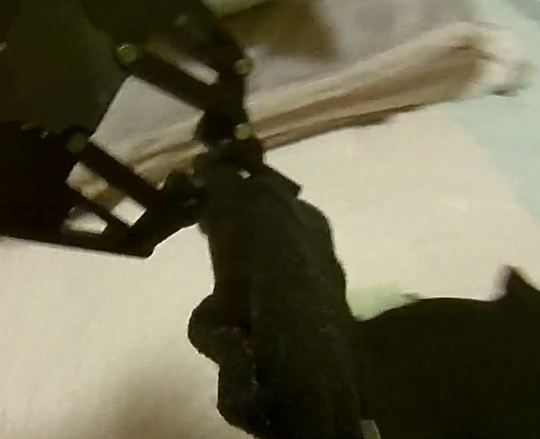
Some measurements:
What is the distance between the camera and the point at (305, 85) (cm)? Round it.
62 cm

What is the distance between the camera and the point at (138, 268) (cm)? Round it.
55 cm

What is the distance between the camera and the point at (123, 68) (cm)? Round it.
22 cm

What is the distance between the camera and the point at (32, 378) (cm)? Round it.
48 cm

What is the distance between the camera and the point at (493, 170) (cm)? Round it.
53 cm

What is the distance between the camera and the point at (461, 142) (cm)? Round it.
58 cm

